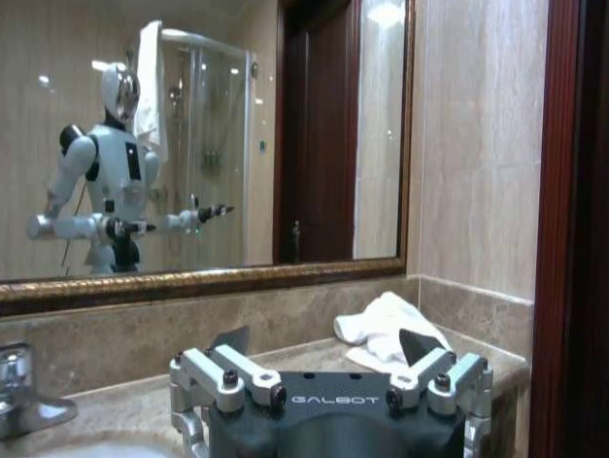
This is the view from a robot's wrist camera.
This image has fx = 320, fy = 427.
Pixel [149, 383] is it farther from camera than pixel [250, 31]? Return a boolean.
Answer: false
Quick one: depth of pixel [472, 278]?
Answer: 98.0 cm
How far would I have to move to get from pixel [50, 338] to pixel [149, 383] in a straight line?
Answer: 17.8 cm
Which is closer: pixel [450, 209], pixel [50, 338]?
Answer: pixel [50, 338]
